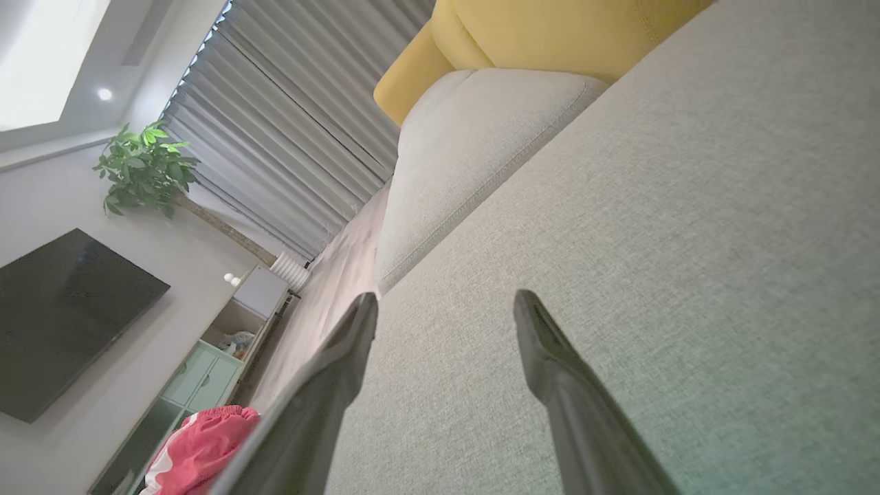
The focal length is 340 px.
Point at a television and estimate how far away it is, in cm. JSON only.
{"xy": [61, 322], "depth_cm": 185.8}
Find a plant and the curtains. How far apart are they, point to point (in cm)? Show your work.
Plant: at (141, 168), depth ≈ 264.3 cm
Curtains: at (296, 131), depth ≈ 343.1 cm
Gap in the image plane ≈ 112.1 cm
Depth gap = 343.1 - 264.3 = 78.8 cm
Straight-line distance = √(gap in the image plane² + depth gap²) = √(112.1² + 78.8²) = 137.0 cm
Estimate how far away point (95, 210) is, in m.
2.53
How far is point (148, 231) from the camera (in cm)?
277.0
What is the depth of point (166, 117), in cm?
327.6
